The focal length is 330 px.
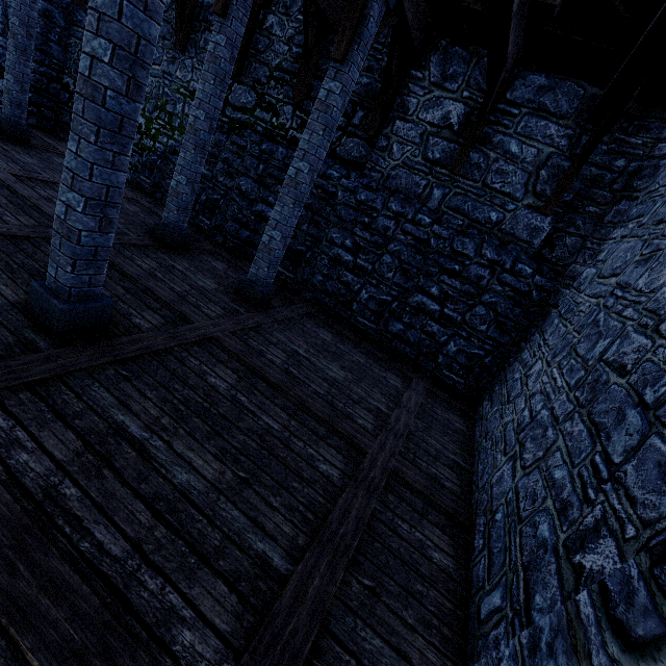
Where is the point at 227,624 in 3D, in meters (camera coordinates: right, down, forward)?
(-0.64, 1.77, 2.02)

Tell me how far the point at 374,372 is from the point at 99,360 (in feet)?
14.1

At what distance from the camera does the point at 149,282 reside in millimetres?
5258

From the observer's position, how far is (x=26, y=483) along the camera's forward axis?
7.17ft

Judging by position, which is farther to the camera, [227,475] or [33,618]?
[227,475]

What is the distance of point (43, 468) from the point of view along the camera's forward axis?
2305 millimetres

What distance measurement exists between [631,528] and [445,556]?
1.82m

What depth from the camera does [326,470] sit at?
349cm

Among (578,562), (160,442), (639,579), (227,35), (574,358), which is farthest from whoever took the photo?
(227,35)

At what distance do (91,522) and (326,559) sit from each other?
1676 mm

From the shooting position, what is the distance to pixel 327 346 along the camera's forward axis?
20.7ft

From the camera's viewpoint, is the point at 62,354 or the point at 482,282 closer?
the point at 62,354

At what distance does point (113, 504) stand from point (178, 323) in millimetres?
2791

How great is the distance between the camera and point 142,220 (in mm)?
7824

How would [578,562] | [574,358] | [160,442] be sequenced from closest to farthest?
[578,562] → [160,442] → [574,358]

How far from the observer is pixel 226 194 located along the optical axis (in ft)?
28.9

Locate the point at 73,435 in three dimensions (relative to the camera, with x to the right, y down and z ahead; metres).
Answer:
(-2.03, 0.80, 2.61)

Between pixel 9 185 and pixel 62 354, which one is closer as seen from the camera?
pixel 62 354

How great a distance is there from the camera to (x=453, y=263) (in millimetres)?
6816

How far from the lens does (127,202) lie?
8.52 m

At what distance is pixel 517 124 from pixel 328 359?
18.7 feet

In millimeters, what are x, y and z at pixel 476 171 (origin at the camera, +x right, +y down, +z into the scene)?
(2884, -3261, 6711)

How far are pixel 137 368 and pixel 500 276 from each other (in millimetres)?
6317
